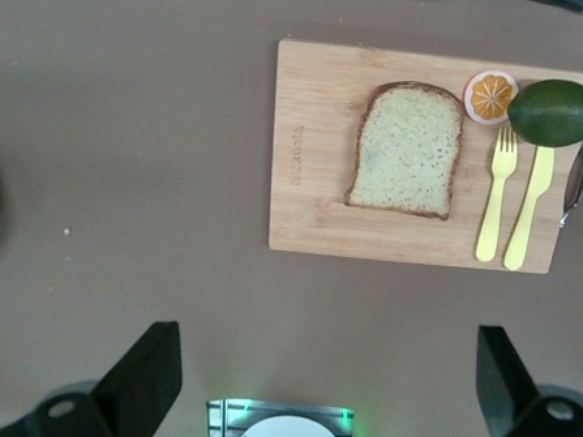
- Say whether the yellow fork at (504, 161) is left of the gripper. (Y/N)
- N
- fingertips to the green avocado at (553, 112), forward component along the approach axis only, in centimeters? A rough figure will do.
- 31 cm
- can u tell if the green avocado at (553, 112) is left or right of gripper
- right
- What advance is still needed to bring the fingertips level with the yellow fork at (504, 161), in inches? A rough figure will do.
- 15 in
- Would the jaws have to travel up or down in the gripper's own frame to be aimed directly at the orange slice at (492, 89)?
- up
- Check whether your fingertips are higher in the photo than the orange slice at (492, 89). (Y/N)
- N
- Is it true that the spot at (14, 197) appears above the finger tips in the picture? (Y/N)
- Y
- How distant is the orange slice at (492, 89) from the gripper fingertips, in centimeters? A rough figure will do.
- 40 cm
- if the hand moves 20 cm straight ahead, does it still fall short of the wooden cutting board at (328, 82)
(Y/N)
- Y
